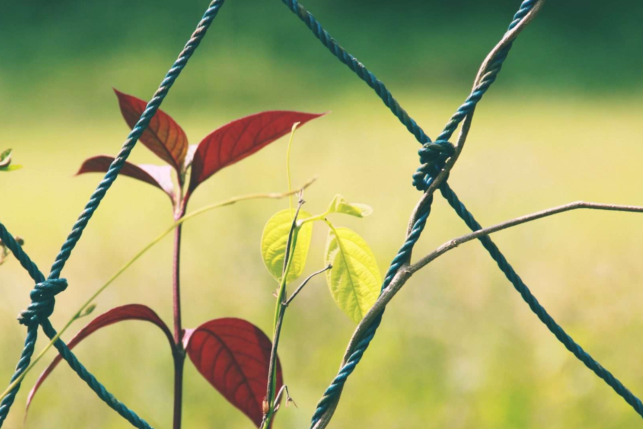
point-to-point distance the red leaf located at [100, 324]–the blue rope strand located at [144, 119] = 70 millimetres
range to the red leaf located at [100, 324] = 343 millimetres
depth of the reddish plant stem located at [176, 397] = 365 millimetres
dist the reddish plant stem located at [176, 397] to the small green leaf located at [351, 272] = 81 millimetres
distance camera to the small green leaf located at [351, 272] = 333 millimetres
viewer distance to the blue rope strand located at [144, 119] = 326 millimetres
